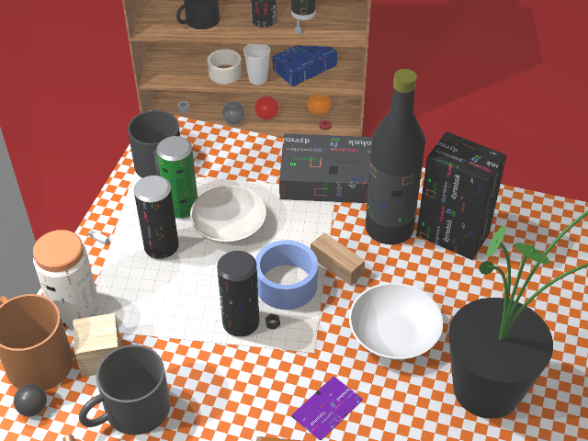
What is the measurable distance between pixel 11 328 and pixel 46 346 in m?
0.097

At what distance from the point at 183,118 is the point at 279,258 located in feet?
1.229

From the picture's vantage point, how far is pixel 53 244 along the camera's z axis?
4.263 feet

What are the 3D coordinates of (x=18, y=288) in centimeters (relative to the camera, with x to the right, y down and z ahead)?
(-60.0, 14.7, 209.5)

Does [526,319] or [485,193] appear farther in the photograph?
[485,193]

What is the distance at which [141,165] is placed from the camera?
1553 millimetres

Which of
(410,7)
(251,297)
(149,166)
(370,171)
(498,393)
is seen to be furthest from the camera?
(410,7)

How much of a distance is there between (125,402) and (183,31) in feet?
4.930

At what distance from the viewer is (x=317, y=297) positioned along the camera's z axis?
1.412 metres

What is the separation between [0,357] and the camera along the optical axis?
127.2 cm

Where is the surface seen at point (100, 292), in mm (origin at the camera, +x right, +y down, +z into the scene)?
(-285, 106, 1419)

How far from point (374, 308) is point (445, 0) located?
79.40 inches

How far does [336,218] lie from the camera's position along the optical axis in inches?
59.76

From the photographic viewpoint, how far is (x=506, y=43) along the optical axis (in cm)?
301.7

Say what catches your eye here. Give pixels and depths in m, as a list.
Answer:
- block [95,341]: 1.292 m
- can [156,216]: 1.386 m

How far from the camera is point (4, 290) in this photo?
2.033 m

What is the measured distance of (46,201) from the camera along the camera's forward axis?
256.5 centimetres

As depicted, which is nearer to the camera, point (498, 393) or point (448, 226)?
point (498, 393)
